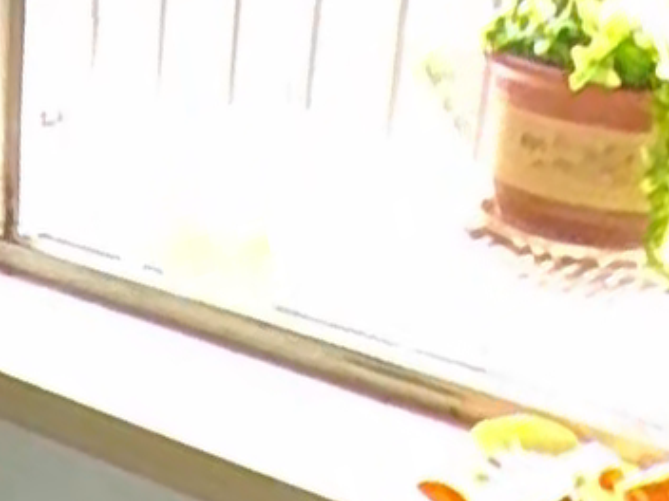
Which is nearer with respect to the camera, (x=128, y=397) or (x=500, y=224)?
(x=128, y=397)

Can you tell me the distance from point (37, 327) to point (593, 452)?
37.2cm

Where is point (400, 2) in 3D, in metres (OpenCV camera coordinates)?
(0.095, -0.360, 1.948)

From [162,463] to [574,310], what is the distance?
62.9 cm

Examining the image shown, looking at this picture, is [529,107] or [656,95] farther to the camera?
[529,107]

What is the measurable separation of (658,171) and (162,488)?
2.226ft

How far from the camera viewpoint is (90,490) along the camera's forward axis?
782mm

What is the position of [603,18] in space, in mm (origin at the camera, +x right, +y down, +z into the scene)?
(255, -222, 1292)

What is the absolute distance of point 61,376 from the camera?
88.0 centimetres

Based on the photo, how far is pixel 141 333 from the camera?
87.3cm

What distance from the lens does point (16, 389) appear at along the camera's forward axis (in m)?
0.767

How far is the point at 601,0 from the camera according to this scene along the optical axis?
52.74 inches

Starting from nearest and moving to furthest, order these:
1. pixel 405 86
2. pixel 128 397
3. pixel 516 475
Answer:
pixel 516 475 → pixel 128 397 → pixel 405 86

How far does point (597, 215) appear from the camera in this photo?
135.8cm

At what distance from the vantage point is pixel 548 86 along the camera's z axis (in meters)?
1.296

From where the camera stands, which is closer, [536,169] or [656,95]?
[656,95]

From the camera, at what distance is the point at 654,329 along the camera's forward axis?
4.186ft

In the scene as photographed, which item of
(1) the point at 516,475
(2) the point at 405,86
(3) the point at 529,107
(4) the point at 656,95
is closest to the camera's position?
(1) the point at 516,475

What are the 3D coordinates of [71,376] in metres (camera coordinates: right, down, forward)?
(-0.175, 0.084, 0.882)

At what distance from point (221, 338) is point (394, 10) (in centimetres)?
125.8

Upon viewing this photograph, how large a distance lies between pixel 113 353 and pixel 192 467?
0.583ft

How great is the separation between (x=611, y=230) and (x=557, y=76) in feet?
0.561

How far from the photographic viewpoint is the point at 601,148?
4.319ft
